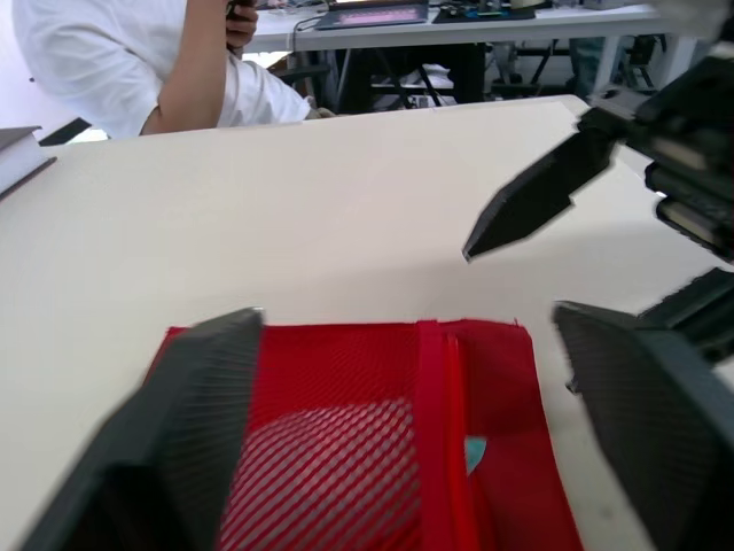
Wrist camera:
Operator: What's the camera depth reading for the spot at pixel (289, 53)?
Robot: 1.167 metres
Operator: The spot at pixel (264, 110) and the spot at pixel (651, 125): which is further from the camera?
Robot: The spot at pixel (264, 110)
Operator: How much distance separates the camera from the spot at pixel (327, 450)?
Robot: 0.158 metres
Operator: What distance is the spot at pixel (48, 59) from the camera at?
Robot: 0.665 metres
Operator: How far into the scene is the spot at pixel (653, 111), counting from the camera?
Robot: 0.143 metres
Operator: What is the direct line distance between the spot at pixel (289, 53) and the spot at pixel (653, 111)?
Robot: 1.194 metres
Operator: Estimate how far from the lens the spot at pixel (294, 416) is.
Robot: 0.173 metres
